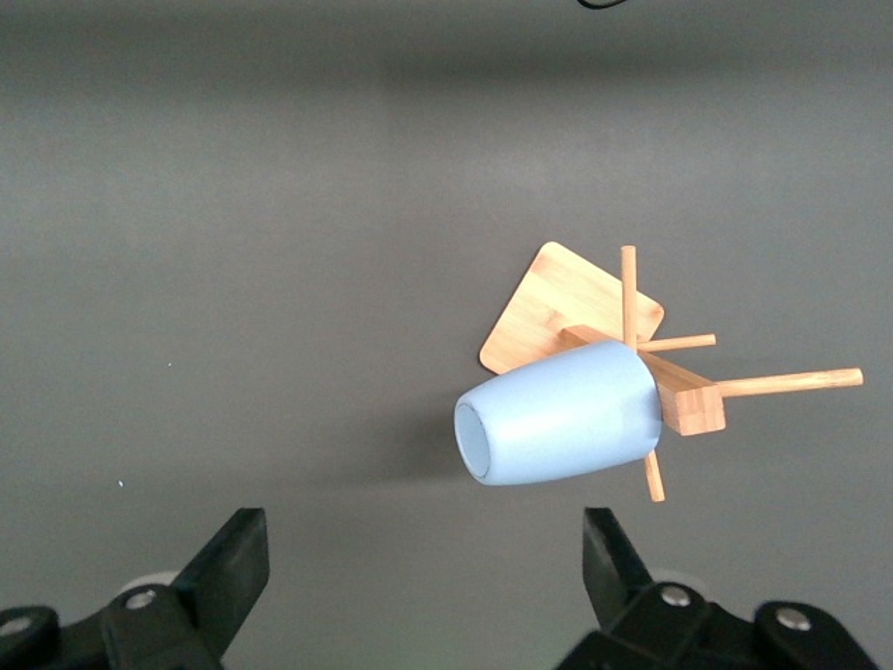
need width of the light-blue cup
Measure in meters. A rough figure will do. Approximately 0.07 m.
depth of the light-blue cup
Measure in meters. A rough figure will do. Approximately 0.30 m.
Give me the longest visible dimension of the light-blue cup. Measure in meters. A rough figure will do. About 0.12 m, I think.
